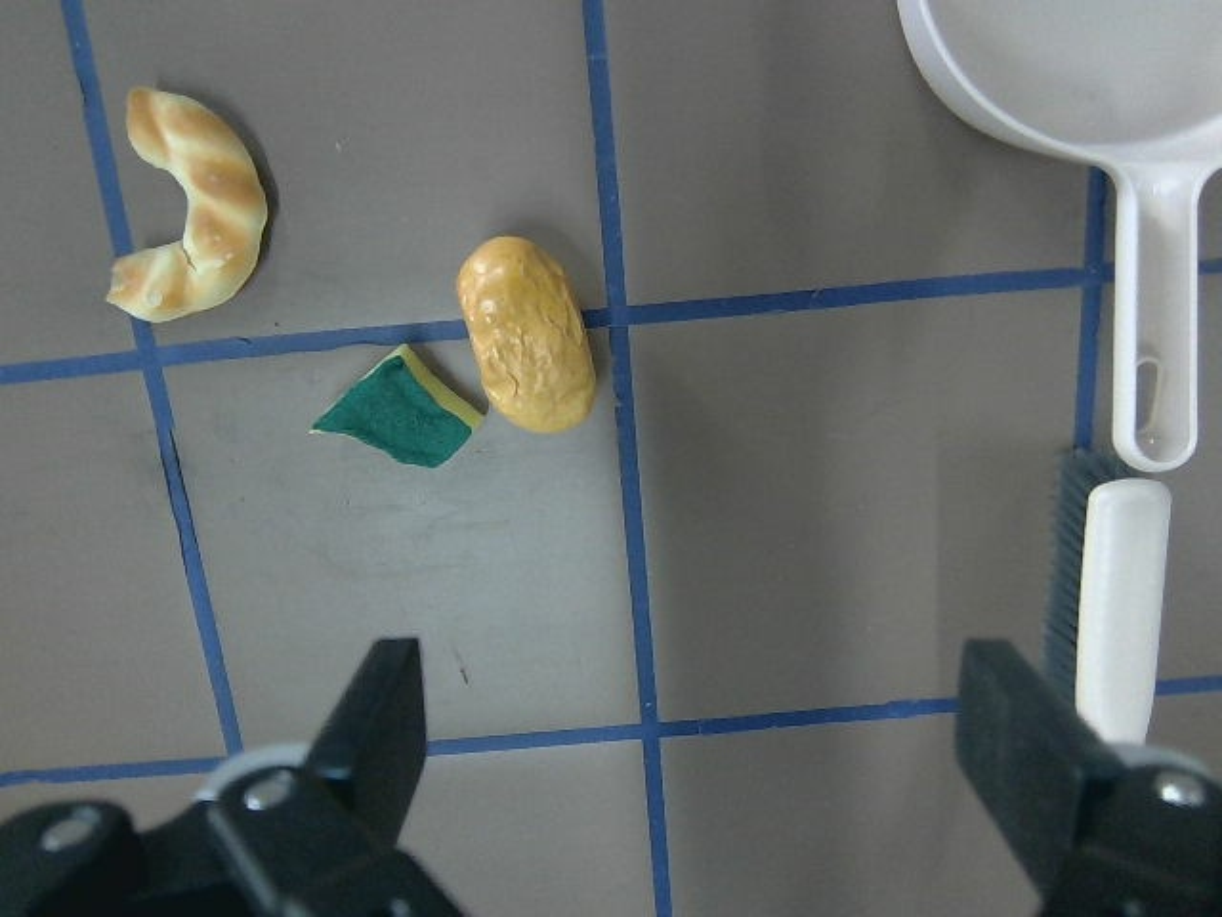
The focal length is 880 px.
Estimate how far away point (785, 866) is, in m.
0.498
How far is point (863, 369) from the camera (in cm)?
45.1
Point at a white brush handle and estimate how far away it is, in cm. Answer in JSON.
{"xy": [1127, 511], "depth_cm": 41.0}
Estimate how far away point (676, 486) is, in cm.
45.9
